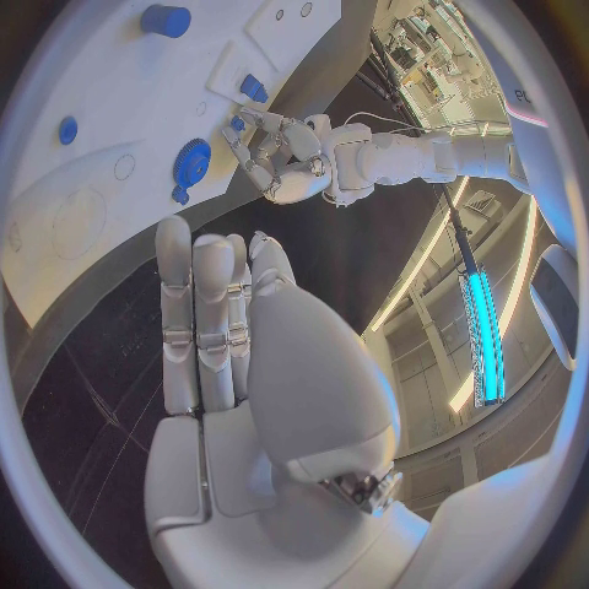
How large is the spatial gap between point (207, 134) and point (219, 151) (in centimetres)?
5.5

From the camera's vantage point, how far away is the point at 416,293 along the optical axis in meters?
2.143

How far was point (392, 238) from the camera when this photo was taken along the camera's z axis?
91.6 centimetres

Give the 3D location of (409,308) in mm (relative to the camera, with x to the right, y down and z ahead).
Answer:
(2037, 200, 2376)

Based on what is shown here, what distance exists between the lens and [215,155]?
22.8cm

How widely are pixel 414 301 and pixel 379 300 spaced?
164.6cm

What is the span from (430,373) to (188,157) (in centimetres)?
282.1

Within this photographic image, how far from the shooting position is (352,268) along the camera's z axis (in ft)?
3.296

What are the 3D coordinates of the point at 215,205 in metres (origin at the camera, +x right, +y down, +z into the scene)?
(-0.181, -0.174, 0.364)

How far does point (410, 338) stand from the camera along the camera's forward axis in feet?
7.551

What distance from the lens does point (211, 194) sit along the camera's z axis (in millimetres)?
312

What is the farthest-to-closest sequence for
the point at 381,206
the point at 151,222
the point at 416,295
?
the point at 416,295 → the point at 381,206 → the point at 151,222

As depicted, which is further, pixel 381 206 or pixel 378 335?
pixel 378 335

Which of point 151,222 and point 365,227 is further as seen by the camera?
point 365,227

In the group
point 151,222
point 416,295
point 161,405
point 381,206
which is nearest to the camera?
point 151,222

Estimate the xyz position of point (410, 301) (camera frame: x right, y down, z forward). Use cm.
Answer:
(210.9, 10.3, 243.0)

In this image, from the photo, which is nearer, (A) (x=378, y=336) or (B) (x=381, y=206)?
(B) (x=381, y=206)

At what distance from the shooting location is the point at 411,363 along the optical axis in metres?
2.064

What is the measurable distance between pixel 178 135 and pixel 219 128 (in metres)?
0.074

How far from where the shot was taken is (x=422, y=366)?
6.170 ft

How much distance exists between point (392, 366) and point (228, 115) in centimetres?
288.0

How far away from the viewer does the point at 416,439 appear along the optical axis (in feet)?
4.531

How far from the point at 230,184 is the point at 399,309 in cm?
312.4
